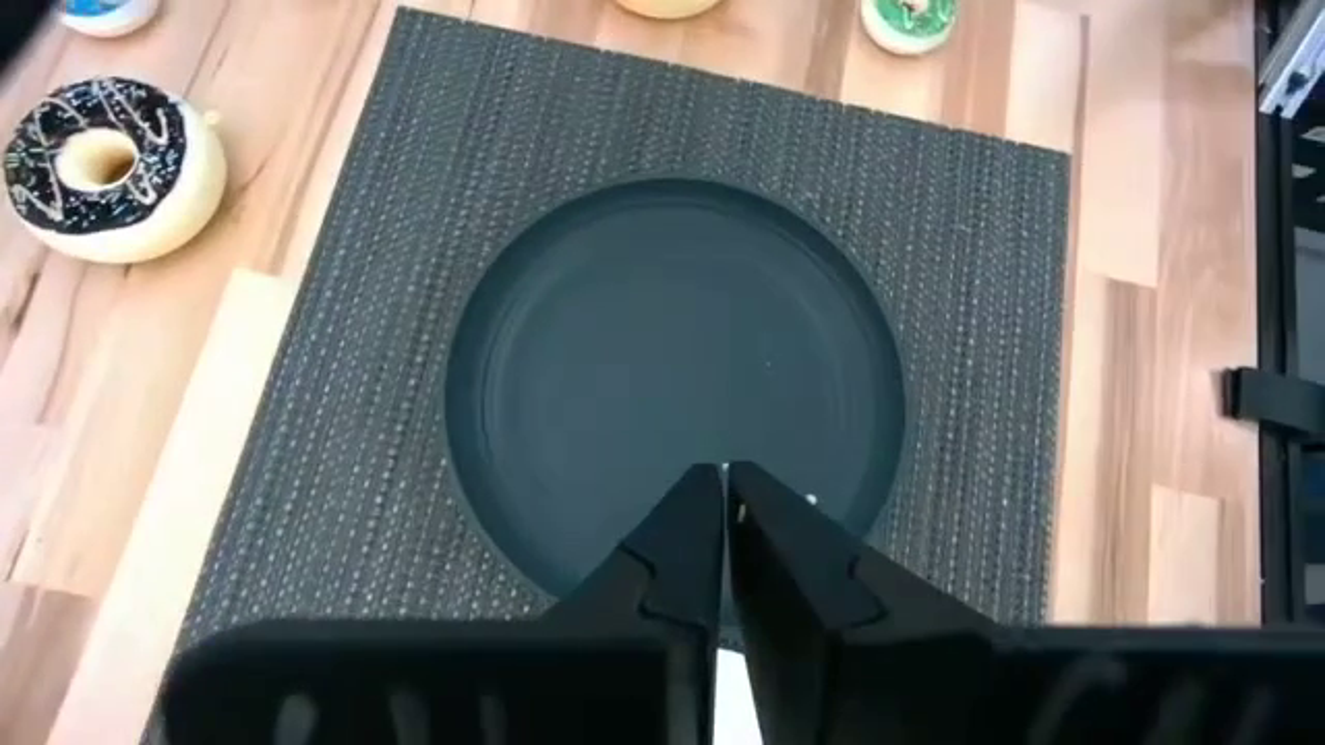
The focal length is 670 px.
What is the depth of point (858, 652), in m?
0.054
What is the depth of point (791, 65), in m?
0.352
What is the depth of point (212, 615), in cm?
27.0
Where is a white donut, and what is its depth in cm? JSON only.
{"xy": [112, 154], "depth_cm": 28.9}
